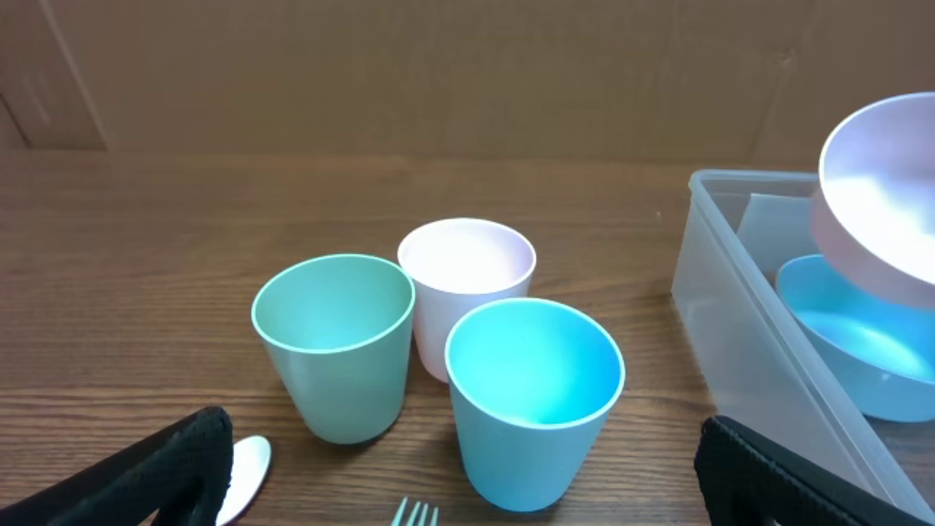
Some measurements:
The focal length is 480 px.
Operator: Were the teal cup at pixel 332,307 moved across to the gripper's other side, would it appear left of the gripper in the image?
Robot: No
Operator: If the white spoon at pixel 252,450 were pushed to the right in the image, would it end up nearer the photo's centre?
Robot: Yes
Operator: Suppose another picture is butted against this photo's left edge. Is the container at pixel 775,386 nearer that shared border than the opposite edge?
Robot: No
